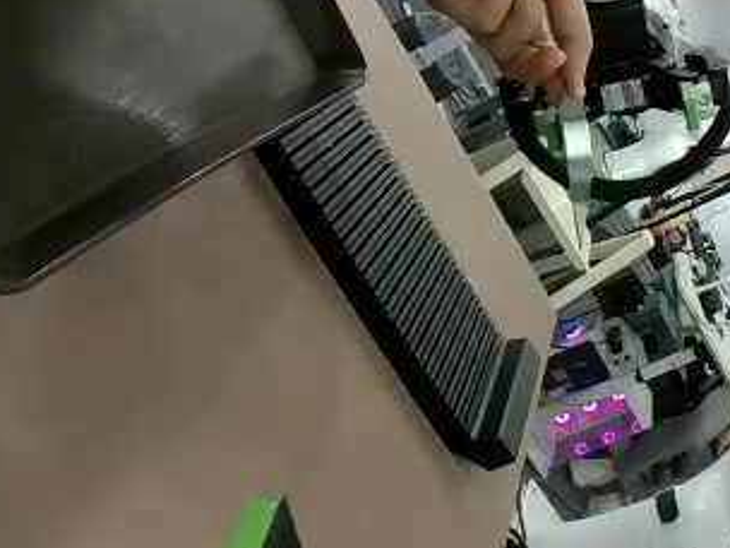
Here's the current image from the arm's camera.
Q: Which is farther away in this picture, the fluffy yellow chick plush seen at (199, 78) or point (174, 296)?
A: I can't answer that: there isn't a fluffy yellow chick plush in the photo.
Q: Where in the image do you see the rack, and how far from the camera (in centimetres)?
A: (402, 277), 75.0 cm
